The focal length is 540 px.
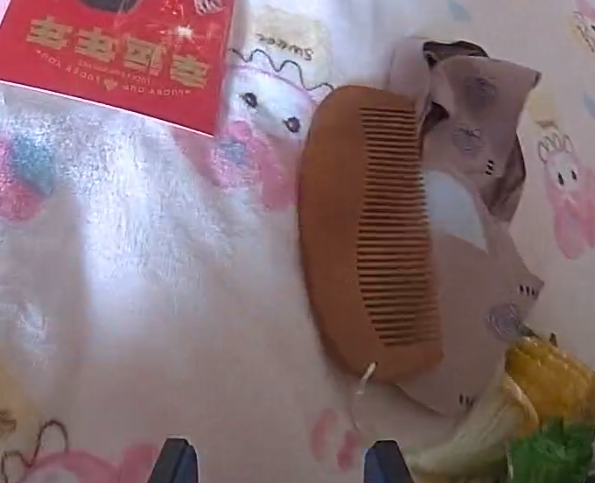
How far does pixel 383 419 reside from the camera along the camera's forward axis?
0.193 m

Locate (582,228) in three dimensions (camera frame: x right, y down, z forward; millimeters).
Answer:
(172, -13, 295)

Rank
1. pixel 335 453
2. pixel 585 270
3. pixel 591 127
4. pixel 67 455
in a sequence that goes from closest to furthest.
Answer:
pixel 67 455 → pixel 335 453 → pixel 585 270 → pixel 591 127

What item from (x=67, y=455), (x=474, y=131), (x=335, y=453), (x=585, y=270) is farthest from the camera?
(x=585, y=270)

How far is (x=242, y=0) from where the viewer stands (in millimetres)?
216

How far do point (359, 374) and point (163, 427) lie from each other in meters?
0.074

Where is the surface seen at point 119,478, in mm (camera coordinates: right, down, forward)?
(-52, 67, 138)

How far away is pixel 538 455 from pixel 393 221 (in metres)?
0.110

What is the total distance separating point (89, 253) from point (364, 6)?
18.2 centimetres

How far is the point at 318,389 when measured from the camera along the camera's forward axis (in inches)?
7.16

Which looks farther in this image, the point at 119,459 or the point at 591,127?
the point at 591,127

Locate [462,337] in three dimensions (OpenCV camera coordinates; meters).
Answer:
(0.065, 0.036, 0.203)

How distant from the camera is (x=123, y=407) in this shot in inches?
5.77

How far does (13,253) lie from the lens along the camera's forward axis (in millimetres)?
143

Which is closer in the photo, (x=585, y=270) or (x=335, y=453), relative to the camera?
(x=335, y=453)

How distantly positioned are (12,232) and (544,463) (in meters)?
0.214

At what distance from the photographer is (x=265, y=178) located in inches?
7.68

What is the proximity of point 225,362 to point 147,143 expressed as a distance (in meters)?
0.078

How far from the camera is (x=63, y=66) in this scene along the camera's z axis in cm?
16.7

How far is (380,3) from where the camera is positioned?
25.8cm

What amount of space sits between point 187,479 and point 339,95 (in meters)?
0.166

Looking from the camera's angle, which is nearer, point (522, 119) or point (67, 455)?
point (67, 455)

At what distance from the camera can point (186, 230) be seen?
17.4 centimetres
